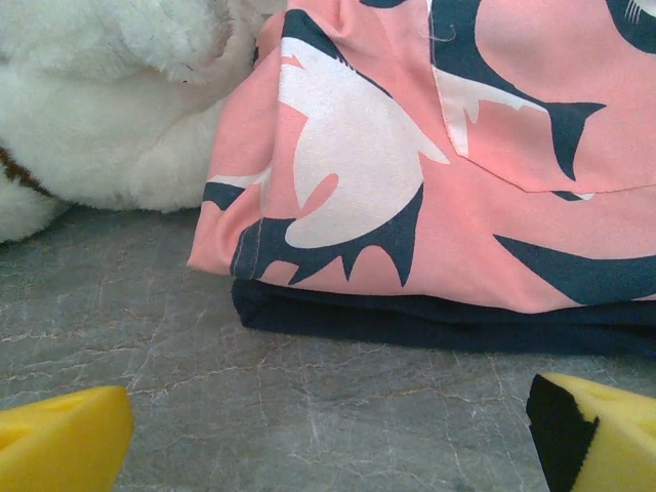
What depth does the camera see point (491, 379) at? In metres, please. Depth: 0.156 metres.
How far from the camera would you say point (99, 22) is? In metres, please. Approximately 0.148 metres.
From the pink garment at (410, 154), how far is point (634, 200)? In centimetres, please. Straight line: 8.4 centimetres.
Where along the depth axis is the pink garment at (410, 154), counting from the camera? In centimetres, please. Estimated at 14.9 centimetres.
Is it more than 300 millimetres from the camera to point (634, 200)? No.
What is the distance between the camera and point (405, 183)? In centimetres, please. Around 14.0 centimetres.
